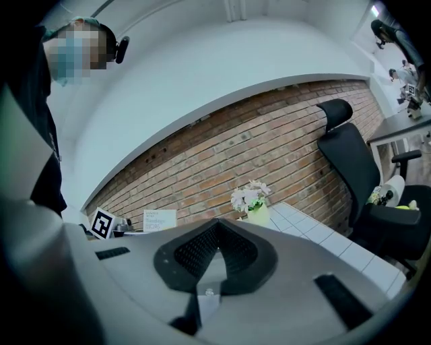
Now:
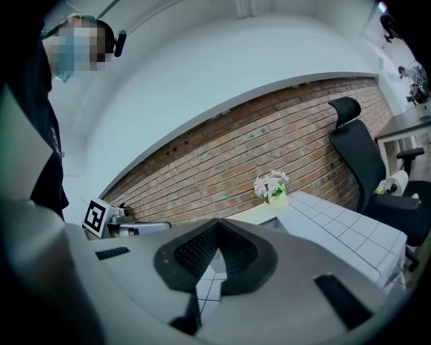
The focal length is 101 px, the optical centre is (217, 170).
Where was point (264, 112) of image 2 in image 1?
[245, 117]
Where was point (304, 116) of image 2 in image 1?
[290, 121]
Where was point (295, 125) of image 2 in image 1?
[280, 130]
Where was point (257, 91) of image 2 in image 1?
[237, 94]
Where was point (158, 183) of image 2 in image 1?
[138, 192]
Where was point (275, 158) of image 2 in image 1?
[257, 167]
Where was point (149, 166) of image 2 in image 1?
[130, 173]
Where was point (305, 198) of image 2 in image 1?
[289, 212]
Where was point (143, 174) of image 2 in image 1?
[125, 181]
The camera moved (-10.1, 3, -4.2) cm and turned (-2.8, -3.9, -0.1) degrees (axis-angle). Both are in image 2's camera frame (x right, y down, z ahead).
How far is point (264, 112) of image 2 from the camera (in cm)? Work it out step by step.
Match in image 1: (245, 117)
Lens distortion: too large to triangulate
Depth ≈ 61.7 cm
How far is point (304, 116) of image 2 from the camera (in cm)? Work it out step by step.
Match in image 1: (290, 121)
Lens distortion: too large to triangulate
Depth ≈ 54.3 cm
